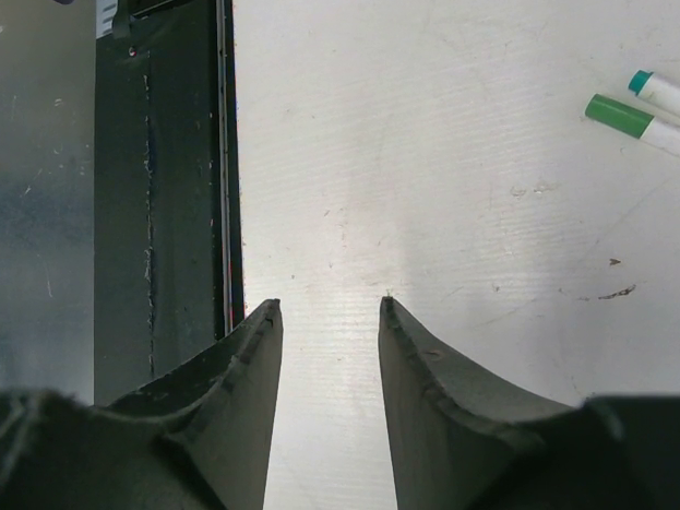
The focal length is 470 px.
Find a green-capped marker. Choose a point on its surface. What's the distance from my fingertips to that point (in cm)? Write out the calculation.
Where the fingertips would meet: at (329, 310), depth ≈ 14.9 cm
Green-capped marker: at (607, 110), depth ≈ 24.3 cm
Forward = object depth − fingertip depth = 24.3 − 14.9 = 9.4 cm
Right of the fingertips ≈ 14.4 cm
Down from the fingertips ≈ -9.2 cm
Straight-line distance = √(forward² + right² + down²) = √(9.4² + 14.4² + (-9.2)²) = 19.5 cm
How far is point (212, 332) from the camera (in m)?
0.352
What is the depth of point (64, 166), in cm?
43.6
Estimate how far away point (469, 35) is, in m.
0.283
